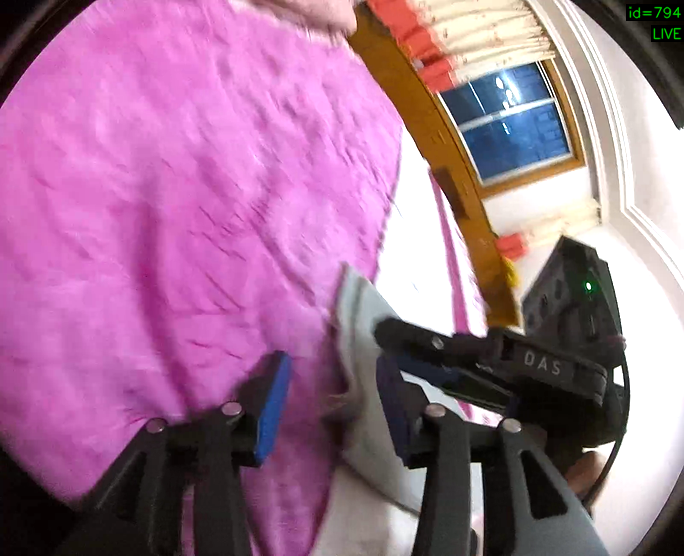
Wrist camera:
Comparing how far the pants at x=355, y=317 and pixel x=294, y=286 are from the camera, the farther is the pants at x=355, y=317.
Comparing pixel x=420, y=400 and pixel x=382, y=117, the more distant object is pixel x=382, y=117.
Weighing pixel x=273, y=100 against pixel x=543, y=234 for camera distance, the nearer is pixel x=273, y=100.
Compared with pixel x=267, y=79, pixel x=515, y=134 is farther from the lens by 172.8 cm.
